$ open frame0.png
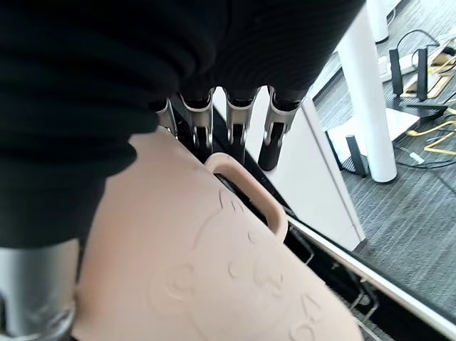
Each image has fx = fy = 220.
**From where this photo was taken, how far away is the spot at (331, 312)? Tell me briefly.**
2.9 inches, roughly.

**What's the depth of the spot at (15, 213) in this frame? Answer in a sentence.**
That's 1.8 inches.

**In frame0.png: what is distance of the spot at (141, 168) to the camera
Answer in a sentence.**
The depth is 3.1 inches.

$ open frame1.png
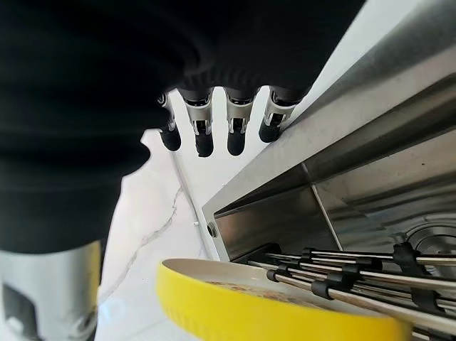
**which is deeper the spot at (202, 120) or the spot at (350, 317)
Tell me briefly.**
Looks like the spot at (202, 120).

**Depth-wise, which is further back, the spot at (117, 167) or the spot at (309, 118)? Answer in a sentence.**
The spot at (309, 118) is further away.

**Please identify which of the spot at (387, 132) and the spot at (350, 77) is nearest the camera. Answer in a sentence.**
Pretty sure it's the spot at (350, 77).

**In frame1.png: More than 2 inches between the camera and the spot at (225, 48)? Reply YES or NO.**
YES.

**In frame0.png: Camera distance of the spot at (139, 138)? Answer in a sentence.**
It's about 3.2 inches away.

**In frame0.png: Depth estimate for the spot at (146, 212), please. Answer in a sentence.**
That's 3.0 inches.

